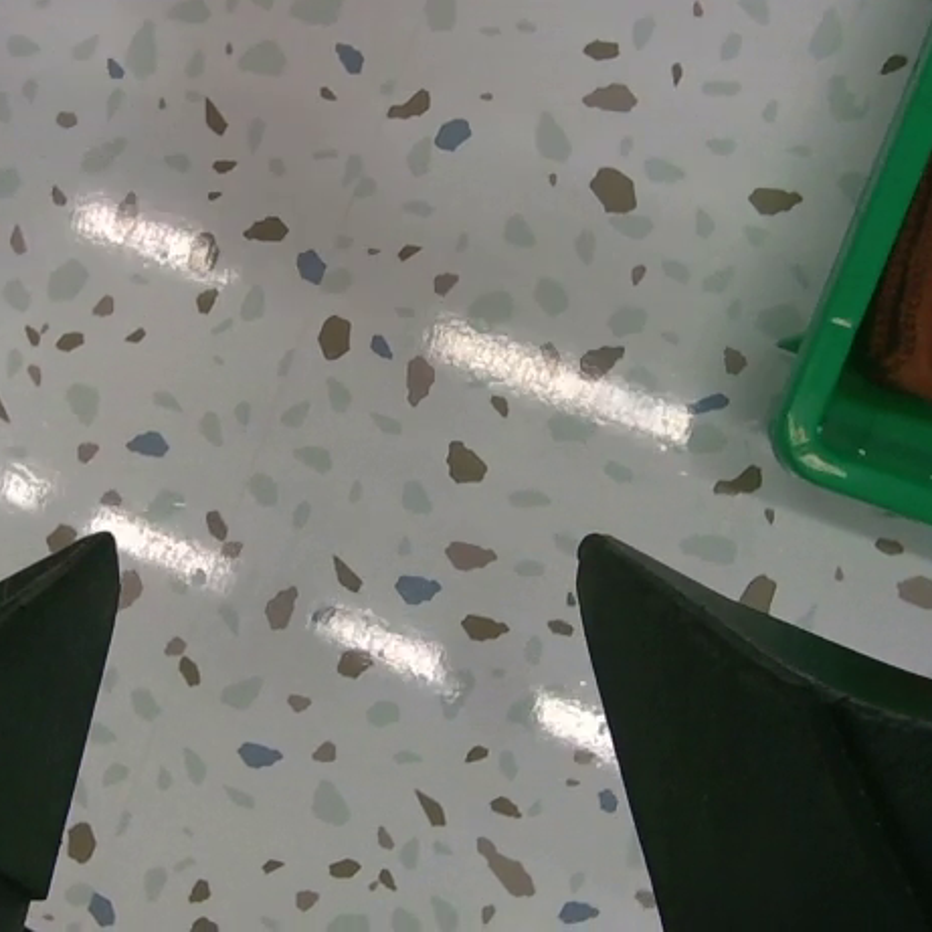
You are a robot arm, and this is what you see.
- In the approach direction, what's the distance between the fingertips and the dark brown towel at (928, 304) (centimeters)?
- 13.2 cm
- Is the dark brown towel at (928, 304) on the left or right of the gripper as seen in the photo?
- right
